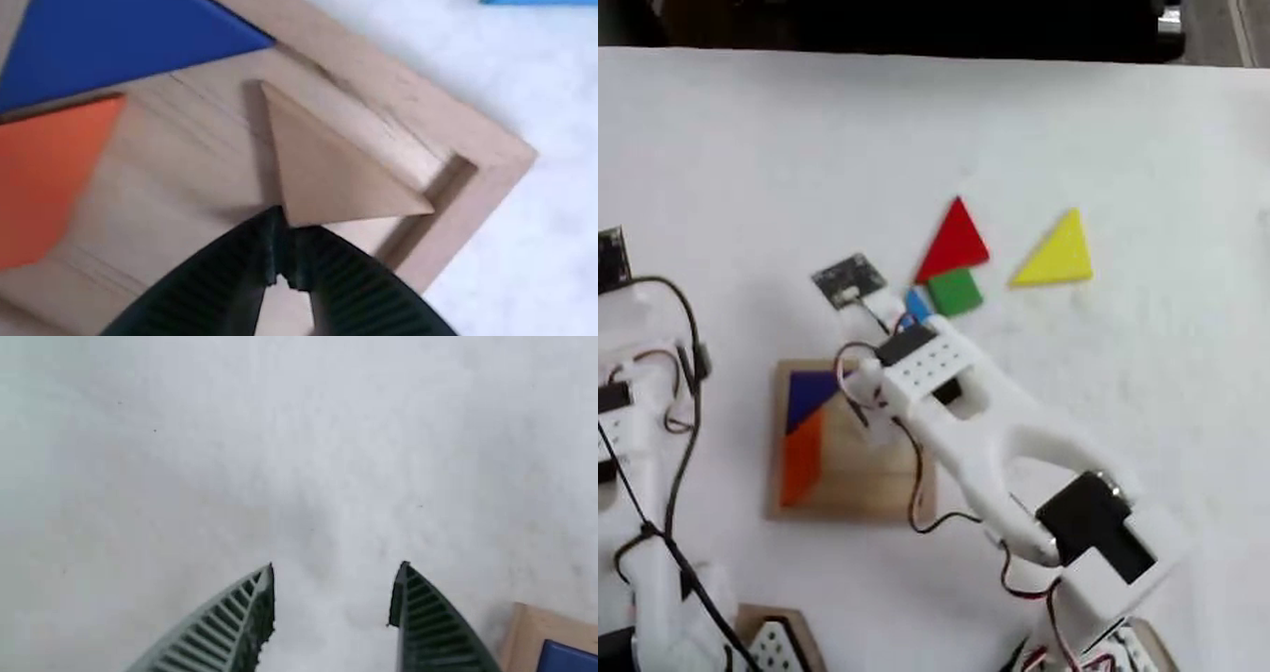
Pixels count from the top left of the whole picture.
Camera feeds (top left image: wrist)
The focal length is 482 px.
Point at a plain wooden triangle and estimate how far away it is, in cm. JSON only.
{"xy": [331, 168], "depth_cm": 11.6}
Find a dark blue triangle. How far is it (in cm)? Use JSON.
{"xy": [108, 14], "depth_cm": 10.3}
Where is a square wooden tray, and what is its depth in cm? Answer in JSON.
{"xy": [384, 83], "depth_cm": 10.5}
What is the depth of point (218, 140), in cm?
12.2
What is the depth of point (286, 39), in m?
0.102
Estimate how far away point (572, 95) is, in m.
0.115
